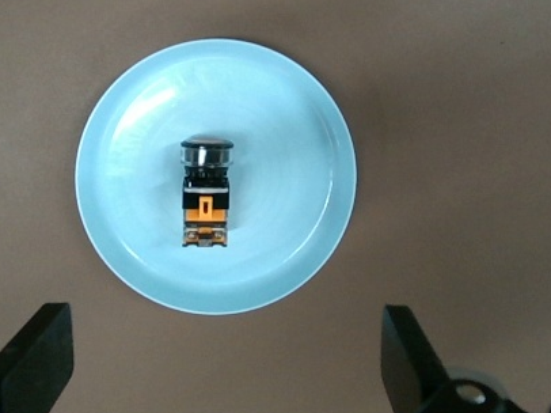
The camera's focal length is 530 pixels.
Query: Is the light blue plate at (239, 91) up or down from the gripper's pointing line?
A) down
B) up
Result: B
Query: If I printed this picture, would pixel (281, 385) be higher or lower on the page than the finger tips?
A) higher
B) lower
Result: B
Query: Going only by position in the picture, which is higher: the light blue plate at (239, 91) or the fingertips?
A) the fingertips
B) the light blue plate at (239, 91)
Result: B
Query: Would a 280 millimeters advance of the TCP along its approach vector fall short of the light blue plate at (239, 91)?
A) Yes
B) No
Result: B
